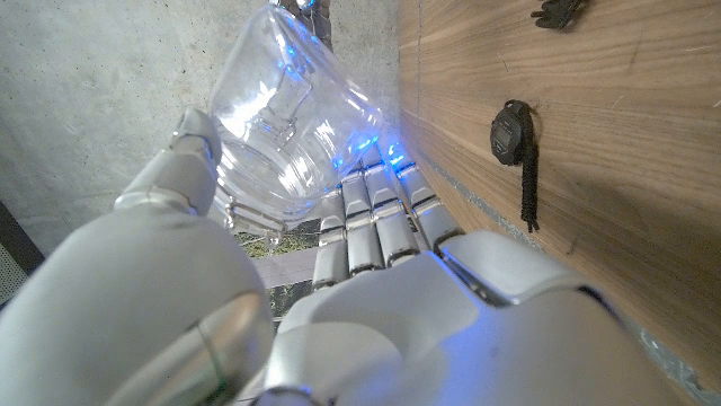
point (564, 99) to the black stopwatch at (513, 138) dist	6.3 cm.
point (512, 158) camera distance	31.8 cm.
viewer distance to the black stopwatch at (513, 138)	31.0 cm.
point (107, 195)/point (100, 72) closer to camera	Point (100, 72).
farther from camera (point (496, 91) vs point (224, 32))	Point (224, 32).
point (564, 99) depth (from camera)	25.3 cm.
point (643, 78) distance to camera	18.7 cm.
